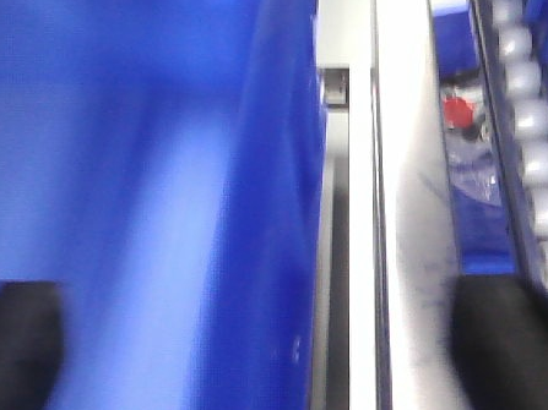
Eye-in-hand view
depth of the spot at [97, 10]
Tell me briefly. The spot at [97, 10] appears at a camera distance of 33.9 cm.
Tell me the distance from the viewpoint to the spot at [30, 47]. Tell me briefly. Looking through the camera, the spot at [30, 47] is about 37.4 cm away.
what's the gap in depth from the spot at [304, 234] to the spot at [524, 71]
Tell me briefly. In this image, the spot at [524, 71] is behind the spot at [304, 234] by roughly 17.2 cm.
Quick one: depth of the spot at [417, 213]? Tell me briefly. Measured from the camera, the spot at [417, 213] is 34.2 cm away.
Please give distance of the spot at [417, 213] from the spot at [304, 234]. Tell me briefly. The estimated distance from the spot at [304, 234] to the spot at [417, 213] is 10.8 cm.
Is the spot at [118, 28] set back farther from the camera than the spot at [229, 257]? Yes.
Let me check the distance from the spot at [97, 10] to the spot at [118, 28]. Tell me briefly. The spot at [97, 10] and the spot at [118, 28] are 1.6 cm apart.
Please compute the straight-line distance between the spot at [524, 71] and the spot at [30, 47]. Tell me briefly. The distance from the spot at [524, 71] to the spot at [30, 47] is 33.7 cm.
